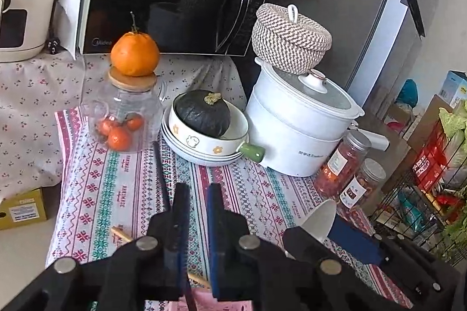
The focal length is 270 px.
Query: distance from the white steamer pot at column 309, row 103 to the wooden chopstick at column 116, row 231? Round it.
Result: About 0.37 meters, straight-line.
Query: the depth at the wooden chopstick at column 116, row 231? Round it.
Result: Roughly 0.32 meters.
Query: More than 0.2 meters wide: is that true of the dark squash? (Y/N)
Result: N
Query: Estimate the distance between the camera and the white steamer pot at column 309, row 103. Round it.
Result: The depth is 0.43 meters.
